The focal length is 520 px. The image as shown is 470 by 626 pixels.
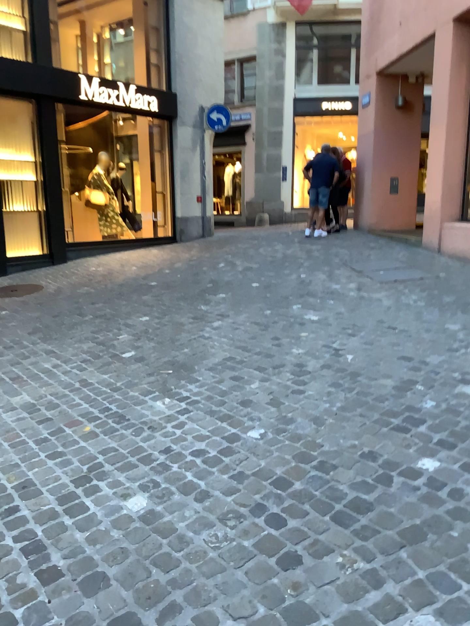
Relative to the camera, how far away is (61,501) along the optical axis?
2.20 metres

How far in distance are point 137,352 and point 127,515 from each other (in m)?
2.20

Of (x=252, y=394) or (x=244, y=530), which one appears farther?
(x=252, y=394)

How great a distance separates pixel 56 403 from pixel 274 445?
1.52 meters

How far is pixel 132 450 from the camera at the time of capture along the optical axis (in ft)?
8.54

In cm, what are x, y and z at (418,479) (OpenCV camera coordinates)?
(76, 71, 215)

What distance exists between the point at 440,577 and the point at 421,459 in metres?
0.71

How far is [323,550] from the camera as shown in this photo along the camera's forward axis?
180 centimetres

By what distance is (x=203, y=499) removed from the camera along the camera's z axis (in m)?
2.14

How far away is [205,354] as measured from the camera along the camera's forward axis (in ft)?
13.0

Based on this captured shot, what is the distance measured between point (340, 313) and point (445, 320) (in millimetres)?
912

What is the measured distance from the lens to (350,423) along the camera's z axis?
8.81ft

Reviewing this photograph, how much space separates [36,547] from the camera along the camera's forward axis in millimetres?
1921

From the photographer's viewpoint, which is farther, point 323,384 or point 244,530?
point 323,384

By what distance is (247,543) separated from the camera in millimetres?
1856

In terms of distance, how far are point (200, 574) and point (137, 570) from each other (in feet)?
0.74

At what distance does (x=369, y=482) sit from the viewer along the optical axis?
7.09 ft

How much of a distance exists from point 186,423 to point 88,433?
0.53 m

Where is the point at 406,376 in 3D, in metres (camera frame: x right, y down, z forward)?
(1.06, 0.43, 3.20)

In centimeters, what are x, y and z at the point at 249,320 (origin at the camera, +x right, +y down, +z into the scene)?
(14, 13, 481)
